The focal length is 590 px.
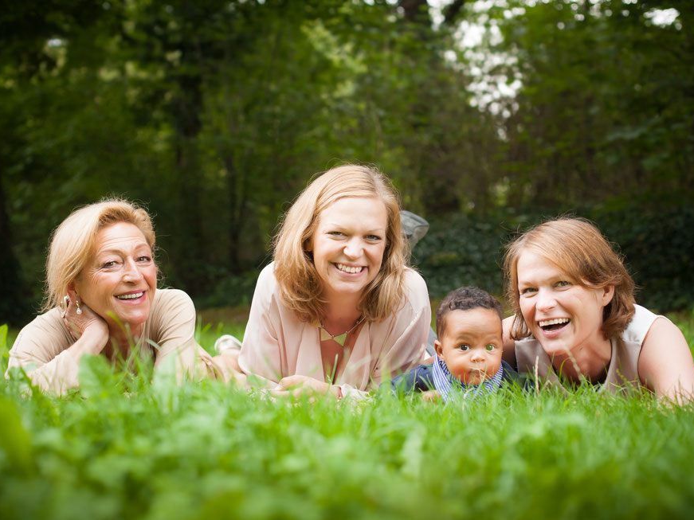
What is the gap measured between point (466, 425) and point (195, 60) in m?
10.6

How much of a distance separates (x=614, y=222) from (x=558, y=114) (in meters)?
2.32

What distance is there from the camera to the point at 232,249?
39.8 feet

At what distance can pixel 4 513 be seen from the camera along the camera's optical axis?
3.36 ft

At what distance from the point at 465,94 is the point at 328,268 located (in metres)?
9.42

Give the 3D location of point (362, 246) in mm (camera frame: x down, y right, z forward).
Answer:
(-72, 85, 3150)

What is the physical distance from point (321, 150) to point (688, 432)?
10.5 metres

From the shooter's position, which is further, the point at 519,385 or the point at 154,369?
the point at 519,385

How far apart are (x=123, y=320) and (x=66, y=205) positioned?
9.66 meters

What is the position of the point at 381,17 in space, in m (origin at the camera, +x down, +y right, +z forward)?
(-4.19, 0.59, 10.17)

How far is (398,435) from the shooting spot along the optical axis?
69.6 inches

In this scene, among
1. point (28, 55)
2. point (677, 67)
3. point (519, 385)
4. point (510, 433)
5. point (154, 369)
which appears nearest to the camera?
point (510, 433)

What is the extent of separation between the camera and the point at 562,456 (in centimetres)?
155

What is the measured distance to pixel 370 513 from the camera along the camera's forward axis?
1067 millimetres

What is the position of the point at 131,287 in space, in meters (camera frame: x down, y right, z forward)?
(0.14, -1.12, 3.07)

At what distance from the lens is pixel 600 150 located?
10.8m

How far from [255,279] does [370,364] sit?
8.16m

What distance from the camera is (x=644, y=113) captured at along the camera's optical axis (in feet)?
28.1

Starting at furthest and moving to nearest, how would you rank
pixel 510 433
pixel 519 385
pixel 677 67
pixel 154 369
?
pixel 677 67 > pixel 519 385 > pixel 154 369 > pixel 510 433

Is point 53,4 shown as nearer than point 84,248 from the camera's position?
No

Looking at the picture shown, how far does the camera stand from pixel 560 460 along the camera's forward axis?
4.96ft

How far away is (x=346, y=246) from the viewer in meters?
3.13

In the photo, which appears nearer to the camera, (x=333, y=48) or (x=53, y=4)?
(x=53, y=4)
